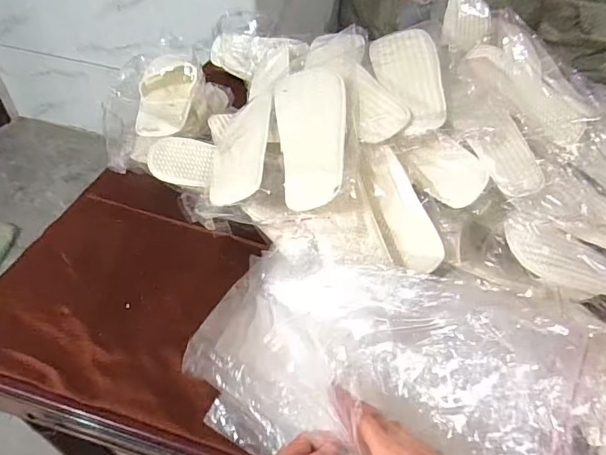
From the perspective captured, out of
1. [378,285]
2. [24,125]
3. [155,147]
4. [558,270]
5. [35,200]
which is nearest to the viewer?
[378,285]

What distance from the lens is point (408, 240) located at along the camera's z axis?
24.82 inches

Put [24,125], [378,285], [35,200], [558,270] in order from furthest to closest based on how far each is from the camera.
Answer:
[24,125] > [35,200] > [558,270] > [378,285]

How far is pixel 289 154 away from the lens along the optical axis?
64.9cm

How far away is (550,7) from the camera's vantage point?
6.254 ft

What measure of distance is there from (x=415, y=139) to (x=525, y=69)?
0.28 metres

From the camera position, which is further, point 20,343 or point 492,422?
point 20,343

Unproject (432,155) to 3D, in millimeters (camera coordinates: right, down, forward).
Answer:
(193, -108, 652)

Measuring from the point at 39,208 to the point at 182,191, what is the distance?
1.27 metres

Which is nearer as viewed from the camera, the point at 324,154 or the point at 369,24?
the point at 324,154

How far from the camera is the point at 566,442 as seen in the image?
17.30 inches

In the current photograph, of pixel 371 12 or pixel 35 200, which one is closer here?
pixel 35 200

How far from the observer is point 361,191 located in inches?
24.52

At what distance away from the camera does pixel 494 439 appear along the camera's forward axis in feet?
1.51

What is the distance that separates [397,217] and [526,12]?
1716mm

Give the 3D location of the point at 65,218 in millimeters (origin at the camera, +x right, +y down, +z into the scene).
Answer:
(-393, -15, 720)

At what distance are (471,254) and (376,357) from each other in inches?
9.27

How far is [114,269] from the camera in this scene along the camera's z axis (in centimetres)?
65.2

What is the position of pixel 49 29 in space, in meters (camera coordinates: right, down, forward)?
(-1.044, -0.817, 1.795)

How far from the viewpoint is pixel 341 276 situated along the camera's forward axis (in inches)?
21.78

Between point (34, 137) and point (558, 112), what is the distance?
2.24 m

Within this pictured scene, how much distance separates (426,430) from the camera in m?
0.49

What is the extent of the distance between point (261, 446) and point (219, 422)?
0.06 meters
